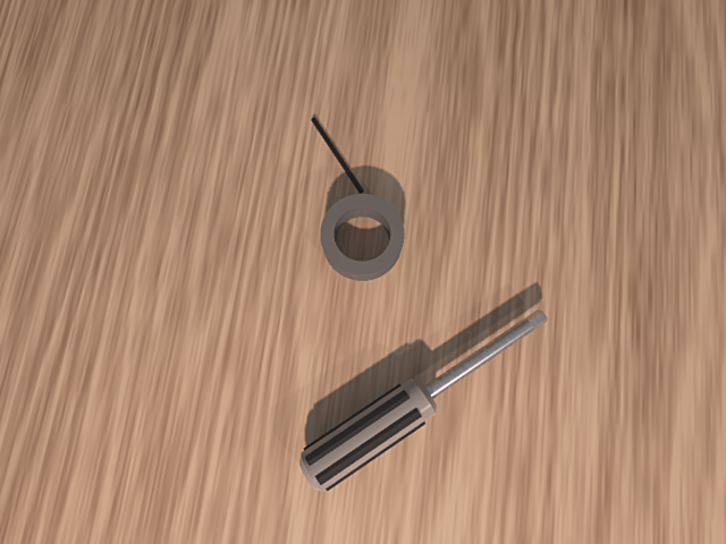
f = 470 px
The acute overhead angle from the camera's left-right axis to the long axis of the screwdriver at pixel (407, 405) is 33 deg.
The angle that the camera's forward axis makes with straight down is 11 deg.
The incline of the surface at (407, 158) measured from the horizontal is 0 deg.
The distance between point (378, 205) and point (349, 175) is 0.034 m.
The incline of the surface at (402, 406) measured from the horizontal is 7 deg.
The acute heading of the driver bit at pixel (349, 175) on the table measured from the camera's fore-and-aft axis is 31 deg.
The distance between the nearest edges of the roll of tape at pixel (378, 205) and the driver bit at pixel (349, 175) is 0.007 m.
